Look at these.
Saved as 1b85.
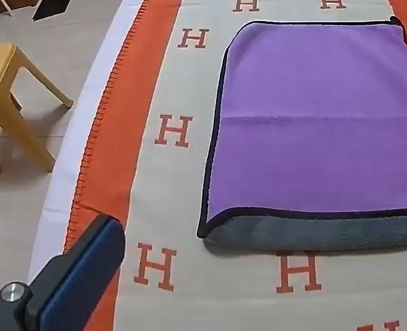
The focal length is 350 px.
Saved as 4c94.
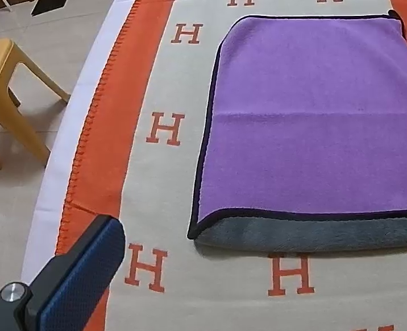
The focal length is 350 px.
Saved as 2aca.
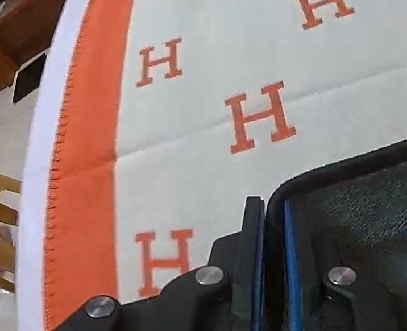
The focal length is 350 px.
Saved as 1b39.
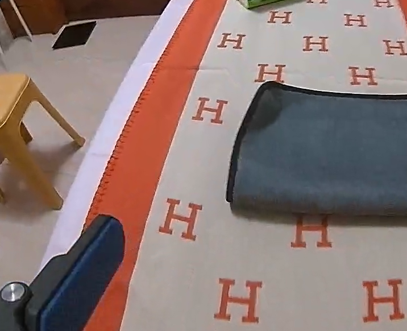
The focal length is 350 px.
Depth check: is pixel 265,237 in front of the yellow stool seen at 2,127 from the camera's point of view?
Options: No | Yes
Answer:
Yes
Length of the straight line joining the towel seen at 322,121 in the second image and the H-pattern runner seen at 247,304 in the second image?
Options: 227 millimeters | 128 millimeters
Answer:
227 millimeters
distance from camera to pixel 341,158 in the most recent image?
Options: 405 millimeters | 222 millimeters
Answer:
405 millimeters
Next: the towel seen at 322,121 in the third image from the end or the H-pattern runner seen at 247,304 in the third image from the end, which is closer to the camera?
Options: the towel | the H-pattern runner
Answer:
the H-pattern runner
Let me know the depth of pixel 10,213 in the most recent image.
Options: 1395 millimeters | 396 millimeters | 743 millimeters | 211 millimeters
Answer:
1395 millimeters
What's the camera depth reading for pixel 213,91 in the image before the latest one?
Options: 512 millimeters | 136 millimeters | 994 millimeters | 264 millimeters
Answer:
264 millimeters
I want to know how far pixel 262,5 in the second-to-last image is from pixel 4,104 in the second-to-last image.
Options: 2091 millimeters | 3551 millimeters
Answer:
2091 millimeters
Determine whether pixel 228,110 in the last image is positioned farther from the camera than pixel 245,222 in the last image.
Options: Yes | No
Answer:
Yes
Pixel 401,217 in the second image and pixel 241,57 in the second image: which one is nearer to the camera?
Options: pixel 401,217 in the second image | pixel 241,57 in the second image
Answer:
pixel 401,217 in the second image
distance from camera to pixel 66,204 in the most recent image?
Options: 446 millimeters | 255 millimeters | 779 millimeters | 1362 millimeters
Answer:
446 millimeters
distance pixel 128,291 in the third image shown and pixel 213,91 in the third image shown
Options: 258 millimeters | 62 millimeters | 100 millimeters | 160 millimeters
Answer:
160 millimeters
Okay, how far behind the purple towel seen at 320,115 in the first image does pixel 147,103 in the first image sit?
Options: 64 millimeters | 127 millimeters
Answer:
64 millimeters
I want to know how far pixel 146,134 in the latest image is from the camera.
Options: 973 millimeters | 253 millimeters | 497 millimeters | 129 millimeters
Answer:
497 millimeters
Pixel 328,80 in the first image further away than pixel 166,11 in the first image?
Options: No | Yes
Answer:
No
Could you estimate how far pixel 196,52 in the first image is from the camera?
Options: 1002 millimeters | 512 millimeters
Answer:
512 millimeters
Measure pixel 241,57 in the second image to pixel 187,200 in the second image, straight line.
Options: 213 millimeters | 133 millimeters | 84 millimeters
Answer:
213 millimeters
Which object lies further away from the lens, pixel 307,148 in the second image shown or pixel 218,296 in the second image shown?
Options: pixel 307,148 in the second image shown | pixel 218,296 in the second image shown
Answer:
pixel 307,148 in the second image shown
